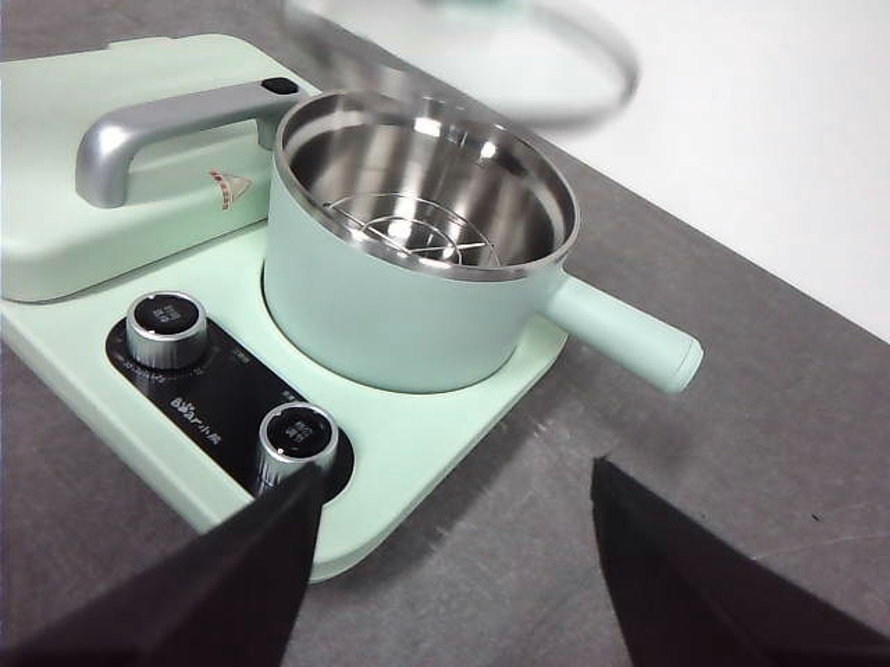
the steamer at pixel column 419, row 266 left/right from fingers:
16 millimeters left
